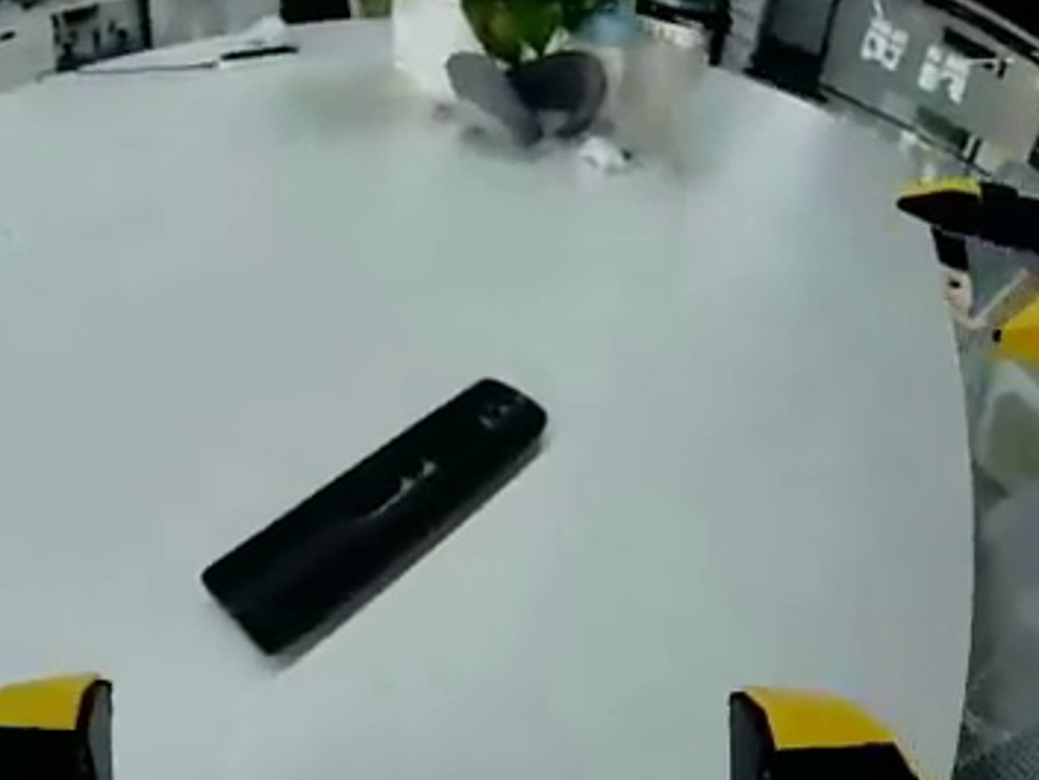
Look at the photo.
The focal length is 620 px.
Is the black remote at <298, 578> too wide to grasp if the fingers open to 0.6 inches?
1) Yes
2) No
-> 1
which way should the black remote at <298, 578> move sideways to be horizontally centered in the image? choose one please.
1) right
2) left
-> 1
